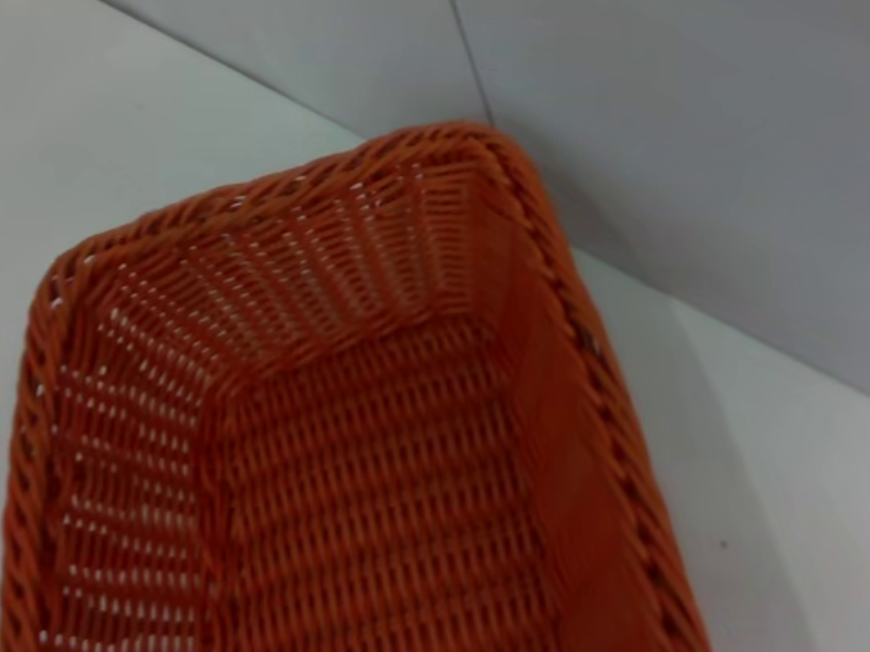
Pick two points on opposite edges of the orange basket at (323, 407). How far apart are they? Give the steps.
Physical span ~ 21.2 cm
Opposite edges: (19, 387), (624, 387)
Span in pixels = 624 - 19 = 605 px
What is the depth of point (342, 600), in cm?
35.3
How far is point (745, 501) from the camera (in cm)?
34.5
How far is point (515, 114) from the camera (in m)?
0.366
